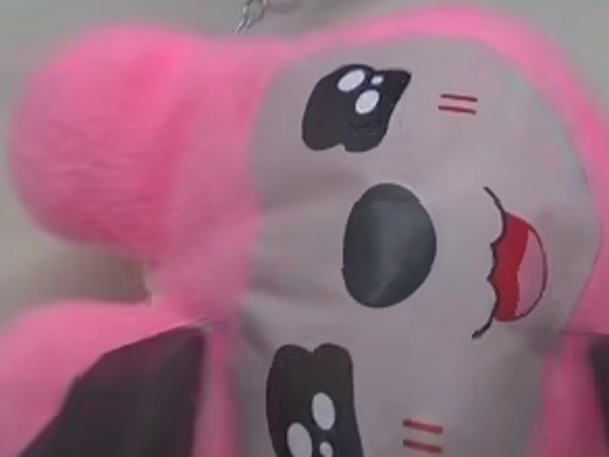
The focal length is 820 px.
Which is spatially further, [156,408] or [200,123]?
[200,123]

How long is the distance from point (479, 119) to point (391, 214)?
1.8 centimetres

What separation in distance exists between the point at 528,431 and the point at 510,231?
2.4cm

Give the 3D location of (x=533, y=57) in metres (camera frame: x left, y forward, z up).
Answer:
(-0.031, 0.113, 0.023)

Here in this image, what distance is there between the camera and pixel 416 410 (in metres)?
0.094

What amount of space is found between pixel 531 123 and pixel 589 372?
33mm

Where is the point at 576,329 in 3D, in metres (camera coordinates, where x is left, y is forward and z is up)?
(-0.034, 0.101, -0.013)

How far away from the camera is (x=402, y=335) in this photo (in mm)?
96

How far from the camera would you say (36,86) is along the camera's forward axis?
0.124 m

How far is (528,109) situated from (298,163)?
0.102 feet

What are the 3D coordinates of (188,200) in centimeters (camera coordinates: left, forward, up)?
(1.6, 11.5, 0.4)

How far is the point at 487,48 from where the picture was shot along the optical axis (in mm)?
111

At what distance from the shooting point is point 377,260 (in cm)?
9.9

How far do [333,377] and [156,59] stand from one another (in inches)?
2.22

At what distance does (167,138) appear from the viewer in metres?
0.119

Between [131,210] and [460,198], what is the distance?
47mm

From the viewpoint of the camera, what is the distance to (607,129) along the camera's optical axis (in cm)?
11.2

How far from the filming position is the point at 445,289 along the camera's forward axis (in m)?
0.097

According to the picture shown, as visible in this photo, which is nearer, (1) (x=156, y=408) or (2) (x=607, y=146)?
(1) (x=156, y=408)

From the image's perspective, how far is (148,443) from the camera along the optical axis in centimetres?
7.2
